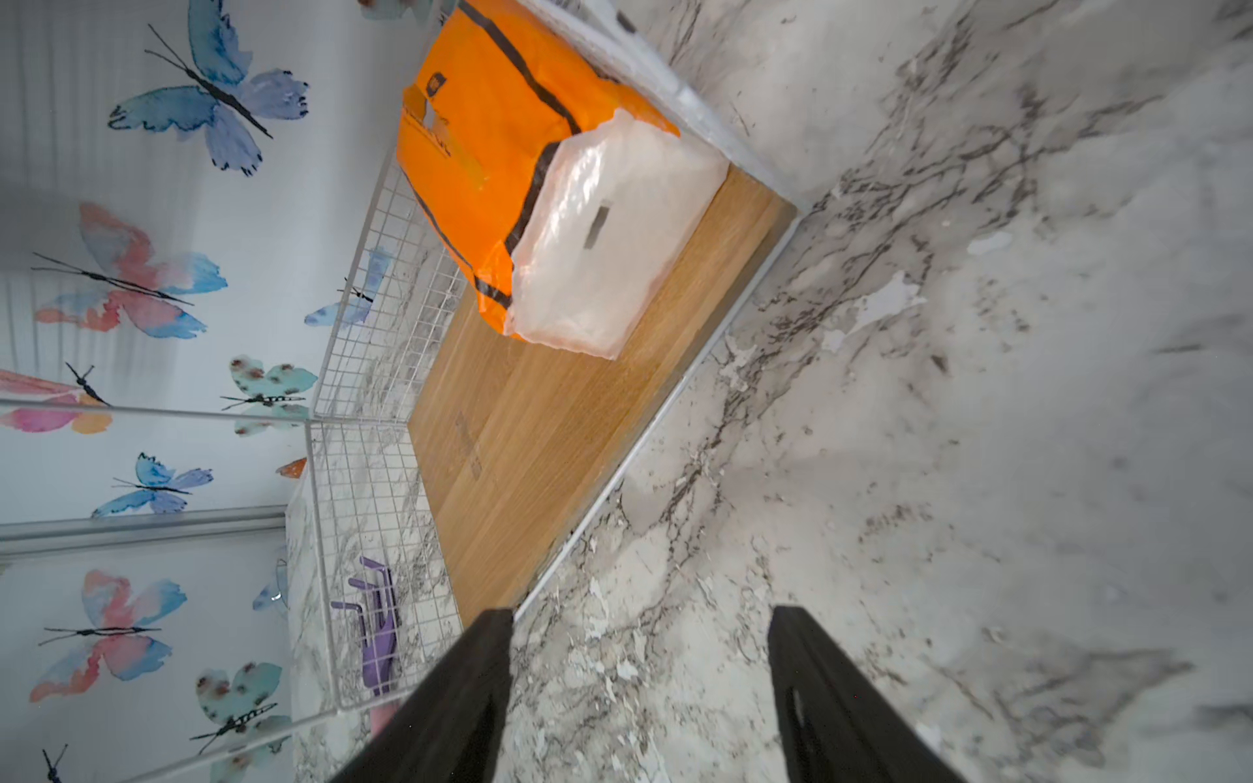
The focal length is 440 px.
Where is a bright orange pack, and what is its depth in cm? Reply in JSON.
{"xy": [506, 91], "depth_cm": 14.8}
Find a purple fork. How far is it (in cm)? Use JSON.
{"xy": [385, 618], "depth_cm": 39.0}
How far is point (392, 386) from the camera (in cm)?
43.0
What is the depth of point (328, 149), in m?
0.41
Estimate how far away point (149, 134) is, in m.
0.36
